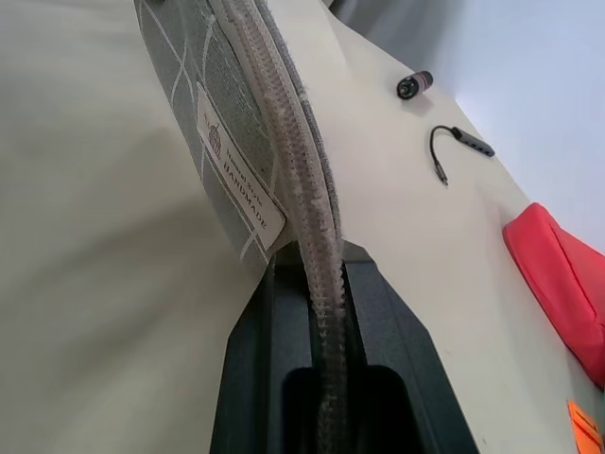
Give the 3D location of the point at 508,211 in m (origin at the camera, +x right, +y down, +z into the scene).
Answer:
(0.273, -0.020, 0.490)

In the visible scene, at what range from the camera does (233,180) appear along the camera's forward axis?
0.126 metres

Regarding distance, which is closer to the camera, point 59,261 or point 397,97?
point 59,261

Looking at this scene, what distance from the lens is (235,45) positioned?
0.072 metres

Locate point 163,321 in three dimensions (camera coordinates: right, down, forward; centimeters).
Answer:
(-5.3, 3.7, 14.5)

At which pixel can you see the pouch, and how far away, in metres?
[213,96], 0.111 metres

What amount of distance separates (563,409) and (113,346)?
0.287 metres

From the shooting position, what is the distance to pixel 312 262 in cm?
6.6

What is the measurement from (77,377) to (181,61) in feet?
0.366

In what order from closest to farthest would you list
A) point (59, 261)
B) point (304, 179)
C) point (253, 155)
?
point (304, 179) < point (253, 155) < point (59, 261)

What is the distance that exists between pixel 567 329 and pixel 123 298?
38.7cm

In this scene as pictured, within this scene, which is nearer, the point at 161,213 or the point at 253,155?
the point at 253,155

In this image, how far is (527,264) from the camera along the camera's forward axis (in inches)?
15.75

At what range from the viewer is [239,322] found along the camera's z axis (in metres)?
0.063

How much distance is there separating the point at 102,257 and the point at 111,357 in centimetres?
4.2

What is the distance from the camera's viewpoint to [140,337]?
137 millimetres

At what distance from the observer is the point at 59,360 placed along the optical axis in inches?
4.65

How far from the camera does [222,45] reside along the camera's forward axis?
0.271ft
